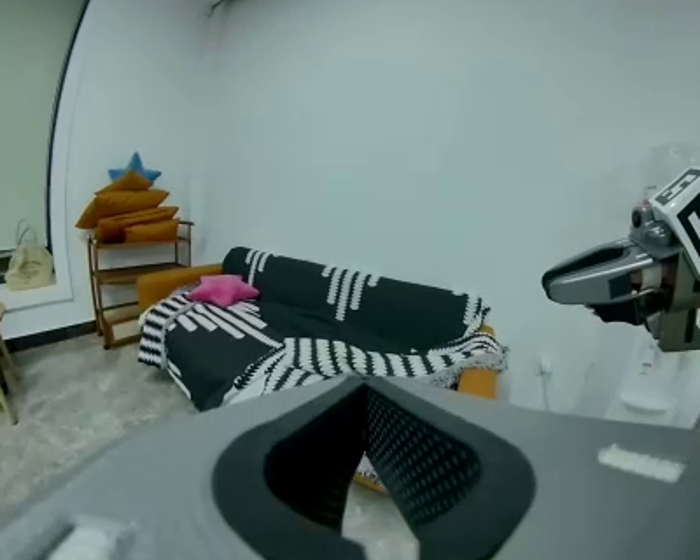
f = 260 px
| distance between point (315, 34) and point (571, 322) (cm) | 196.9 |
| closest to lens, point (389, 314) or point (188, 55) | point (389, 314) |
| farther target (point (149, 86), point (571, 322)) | point (149, 86) |
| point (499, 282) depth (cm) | 101.3 |
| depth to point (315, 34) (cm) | 114.3 |
